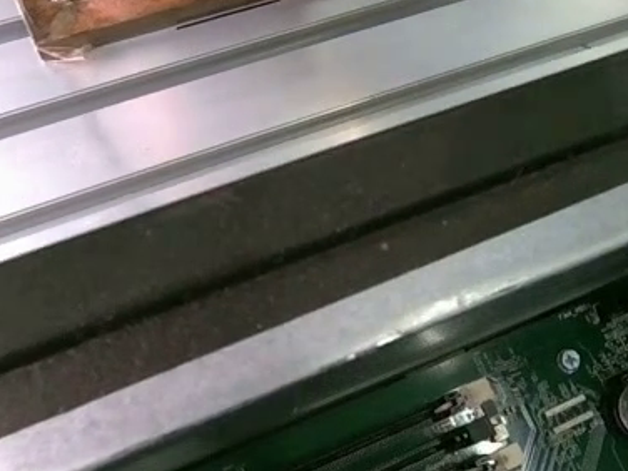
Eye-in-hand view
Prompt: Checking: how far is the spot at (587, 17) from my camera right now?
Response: I'd say 29.2 centimetres.

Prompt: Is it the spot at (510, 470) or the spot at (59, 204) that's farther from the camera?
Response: I think the spot at (59, 204).

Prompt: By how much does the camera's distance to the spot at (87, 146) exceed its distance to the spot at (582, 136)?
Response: Around 18.6 centimetres, I think.

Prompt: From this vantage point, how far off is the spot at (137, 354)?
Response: That's 5.4 centimetres.

